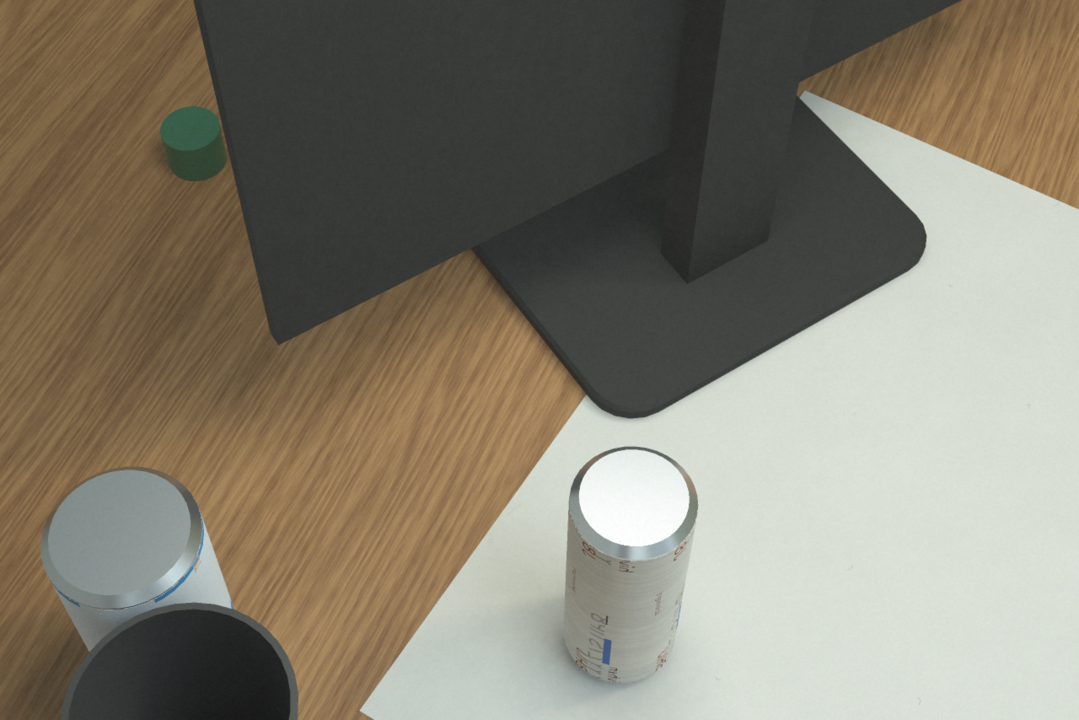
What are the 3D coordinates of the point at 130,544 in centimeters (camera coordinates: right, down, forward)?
(-16.7, 7.5, 66.0)

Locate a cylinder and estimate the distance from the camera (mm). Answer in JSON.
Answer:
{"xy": [193, 143], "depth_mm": 908}

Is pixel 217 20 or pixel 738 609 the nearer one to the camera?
pixel 217 20

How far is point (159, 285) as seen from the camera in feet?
2.91

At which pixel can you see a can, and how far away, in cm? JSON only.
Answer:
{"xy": [627, 561], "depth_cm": 65.0}

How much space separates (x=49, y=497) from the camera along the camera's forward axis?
2.662ft

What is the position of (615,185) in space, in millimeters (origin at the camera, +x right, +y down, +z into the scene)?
(43, -98, 913)

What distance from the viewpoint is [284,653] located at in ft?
2.11

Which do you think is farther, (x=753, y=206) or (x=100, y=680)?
(x=753, y=206)

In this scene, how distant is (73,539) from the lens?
0.66 metres

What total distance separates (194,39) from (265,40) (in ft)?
1.35

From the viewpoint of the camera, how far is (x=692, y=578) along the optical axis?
0.79 meters

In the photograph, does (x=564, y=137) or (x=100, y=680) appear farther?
(x=564, y=137)

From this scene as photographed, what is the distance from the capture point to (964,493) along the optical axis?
0.81 meters

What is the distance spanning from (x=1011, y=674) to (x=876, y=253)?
246mm

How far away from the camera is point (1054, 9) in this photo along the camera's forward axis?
1.01m

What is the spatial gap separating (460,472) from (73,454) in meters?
0.20

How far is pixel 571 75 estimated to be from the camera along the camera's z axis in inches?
28.55

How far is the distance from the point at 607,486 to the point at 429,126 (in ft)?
0.57
